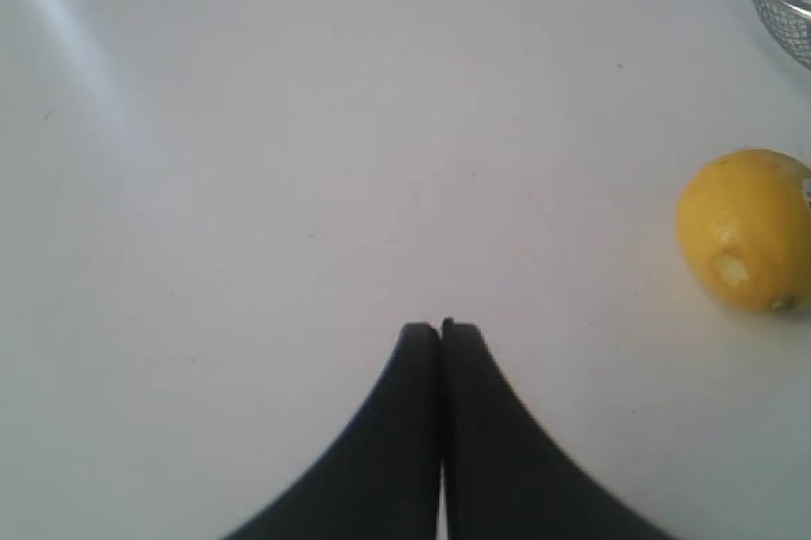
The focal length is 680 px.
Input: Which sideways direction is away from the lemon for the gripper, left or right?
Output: left
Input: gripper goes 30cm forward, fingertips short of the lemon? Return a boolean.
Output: false
